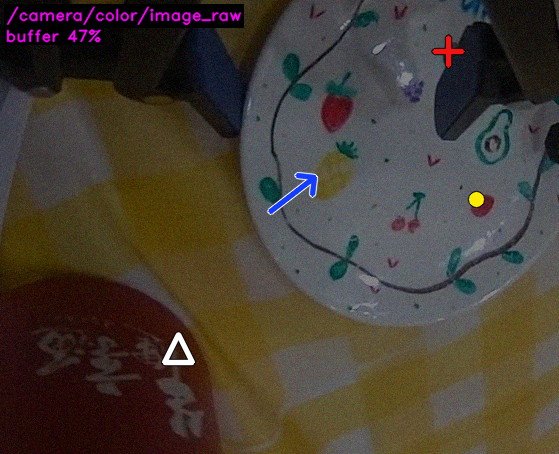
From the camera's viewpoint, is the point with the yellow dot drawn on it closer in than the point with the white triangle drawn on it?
no
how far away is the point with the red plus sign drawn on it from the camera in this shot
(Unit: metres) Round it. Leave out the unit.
0.18
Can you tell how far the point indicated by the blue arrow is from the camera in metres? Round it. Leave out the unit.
0.18
